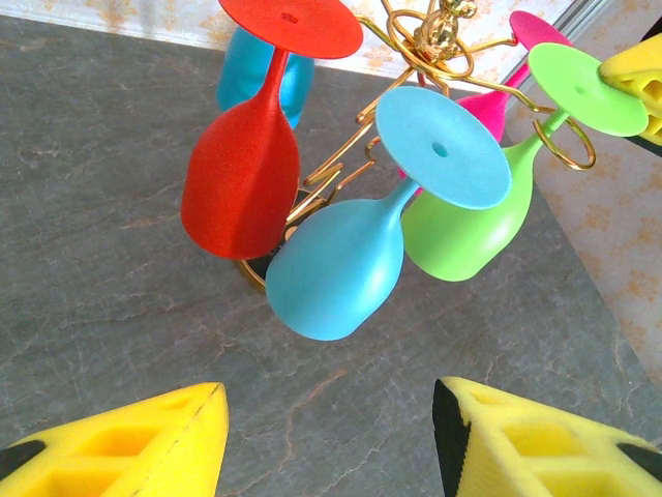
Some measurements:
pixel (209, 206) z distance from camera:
27.0 cm
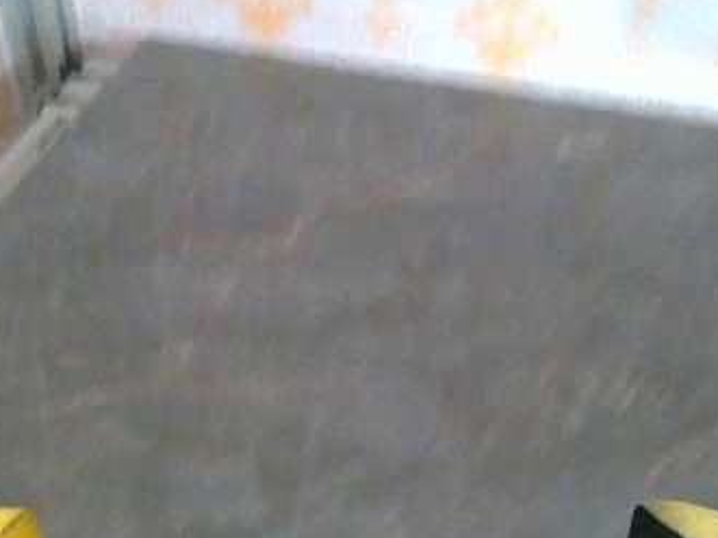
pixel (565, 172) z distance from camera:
44.3 cm
